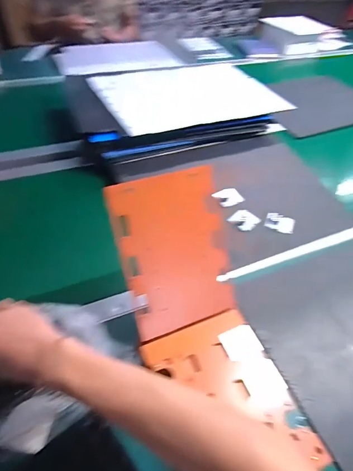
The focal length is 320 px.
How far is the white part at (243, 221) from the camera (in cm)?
71.6
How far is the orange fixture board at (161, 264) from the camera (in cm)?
49.3
